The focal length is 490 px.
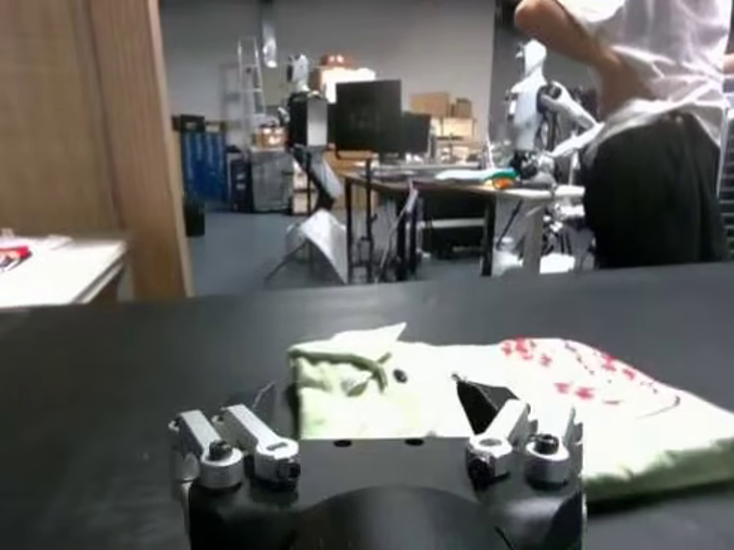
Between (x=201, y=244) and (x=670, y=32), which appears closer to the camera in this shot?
(x=670, y=32)

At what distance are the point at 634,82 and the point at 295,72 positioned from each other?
9.864ft

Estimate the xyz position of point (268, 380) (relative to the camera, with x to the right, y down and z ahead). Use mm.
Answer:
(-90, 96, 444)

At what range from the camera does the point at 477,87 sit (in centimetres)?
721.0

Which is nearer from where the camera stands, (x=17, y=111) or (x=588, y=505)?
(x=588, y=505)

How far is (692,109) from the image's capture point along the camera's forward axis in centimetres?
107.3

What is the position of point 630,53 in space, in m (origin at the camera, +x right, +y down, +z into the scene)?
(0.575, -0.485, 1.089)

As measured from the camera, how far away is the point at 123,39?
3.397ft

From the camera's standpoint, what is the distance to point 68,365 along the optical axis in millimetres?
467

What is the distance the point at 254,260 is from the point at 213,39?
4.81 metres

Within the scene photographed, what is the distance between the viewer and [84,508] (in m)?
0.28

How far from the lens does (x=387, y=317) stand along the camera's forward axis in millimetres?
593

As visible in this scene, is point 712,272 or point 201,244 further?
point 201,244

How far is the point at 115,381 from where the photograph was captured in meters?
0.44

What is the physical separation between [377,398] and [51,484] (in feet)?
0.74

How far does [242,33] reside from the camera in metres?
7.20

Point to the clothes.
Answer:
(528,395)

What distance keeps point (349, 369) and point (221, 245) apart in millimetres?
4444
